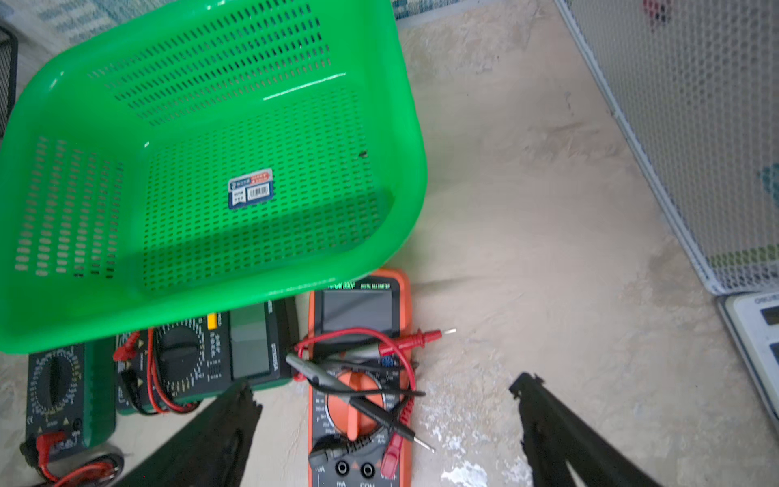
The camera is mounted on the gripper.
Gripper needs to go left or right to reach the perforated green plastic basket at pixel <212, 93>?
left

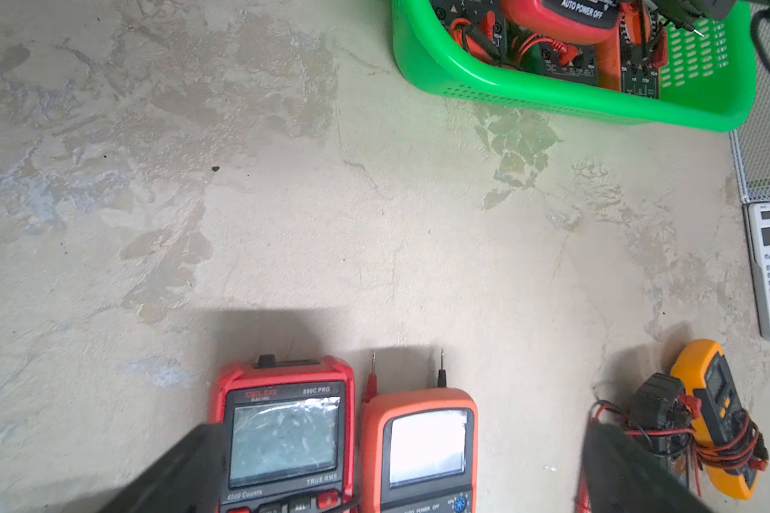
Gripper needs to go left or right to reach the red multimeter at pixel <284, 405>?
left

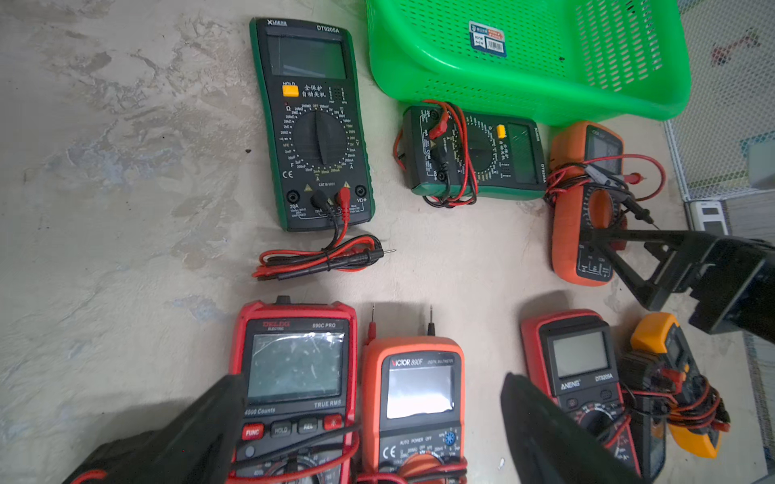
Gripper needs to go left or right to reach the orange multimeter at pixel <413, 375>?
right

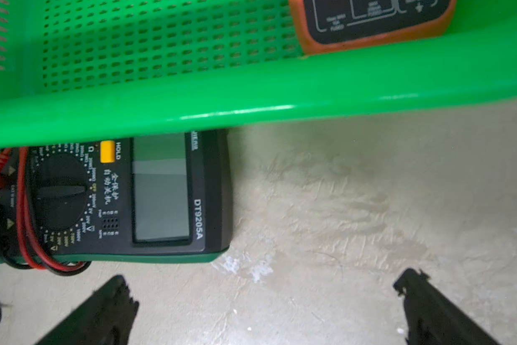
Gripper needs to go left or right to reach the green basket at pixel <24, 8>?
left

